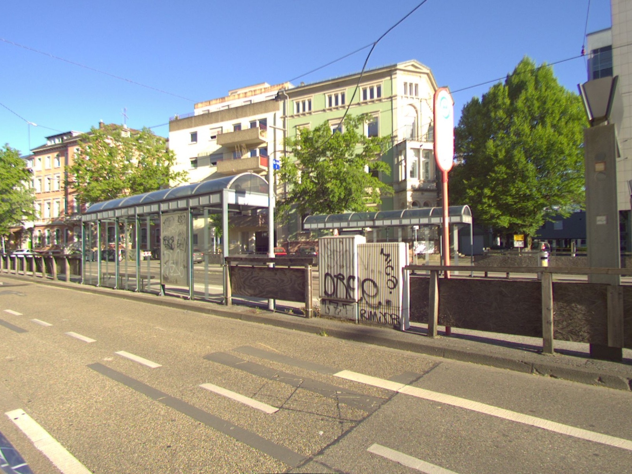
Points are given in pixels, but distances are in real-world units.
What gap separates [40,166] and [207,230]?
61924 mm

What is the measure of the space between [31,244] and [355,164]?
5438 centimetres

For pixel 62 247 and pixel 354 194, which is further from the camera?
pixel 62 247

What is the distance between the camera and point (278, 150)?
26.6ft

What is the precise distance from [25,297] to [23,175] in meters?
53.1

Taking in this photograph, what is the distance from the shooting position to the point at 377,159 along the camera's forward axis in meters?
34.1

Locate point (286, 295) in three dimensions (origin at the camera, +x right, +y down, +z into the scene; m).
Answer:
(-0.57, 1.08, 7.49)

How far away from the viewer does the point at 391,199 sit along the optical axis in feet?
110

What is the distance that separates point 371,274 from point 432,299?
1.02 m

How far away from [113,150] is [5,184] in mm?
19219

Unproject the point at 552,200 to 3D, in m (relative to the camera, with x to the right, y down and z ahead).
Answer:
(15.71, -2.37, 26.91)

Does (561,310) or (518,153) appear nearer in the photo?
(561,310)

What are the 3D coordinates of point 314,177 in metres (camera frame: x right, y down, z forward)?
(-0.10, -4.37, 30.04)

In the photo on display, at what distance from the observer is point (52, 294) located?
12235 mm

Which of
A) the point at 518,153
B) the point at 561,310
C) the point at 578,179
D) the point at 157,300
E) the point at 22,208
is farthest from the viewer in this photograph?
the point at 22,208

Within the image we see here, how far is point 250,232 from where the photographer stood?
39.4 meters

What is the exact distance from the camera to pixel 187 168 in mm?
43287

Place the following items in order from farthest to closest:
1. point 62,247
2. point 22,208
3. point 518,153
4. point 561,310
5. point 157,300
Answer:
point 22,208 → point 62,247 → point 518,153 → point 157,300 → point 561,310

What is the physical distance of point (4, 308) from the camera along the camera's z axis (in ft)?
31.0

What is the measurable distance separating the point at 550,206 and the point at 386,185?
11906mm

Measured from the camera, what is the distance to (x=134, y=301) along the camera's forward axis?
33.4 ft

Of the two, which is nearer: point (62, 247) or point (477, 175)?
point (477, 175)

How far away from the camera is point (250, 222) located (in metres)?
37.8
